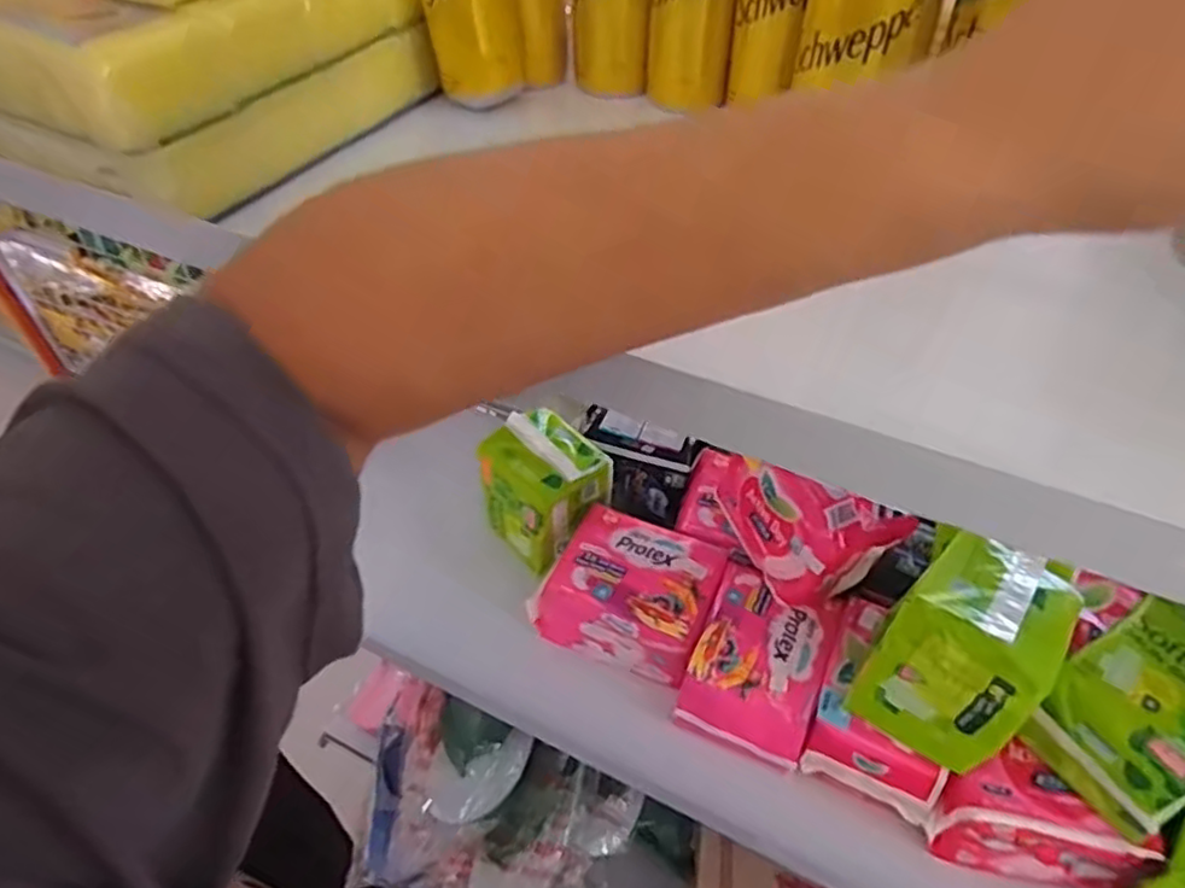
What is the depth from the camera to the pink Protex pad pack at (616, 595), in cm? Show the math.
Edge pixels: (552, 565), (705, 622)
True span across the view ≈ 13.6 cm
Span in the image = √((705 - 552)² + (622 - 565)²) = 163 px
Focal length ≈ 760 px
Distance = focal length × true span / span in the image = 760 × 13.6 / 163 = 63.4 cm
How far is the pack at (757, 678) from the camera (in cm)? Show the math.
Edge pixels: (833, 602), (768, 762)
True span across the view ≈ 13.3 cm
Span in the image = √((833 - 768)² + (762 - 602)²) = 173 px
Distance = focal length × true span / span in the image = 760 × 13.3 / 173 = 58.4 cm
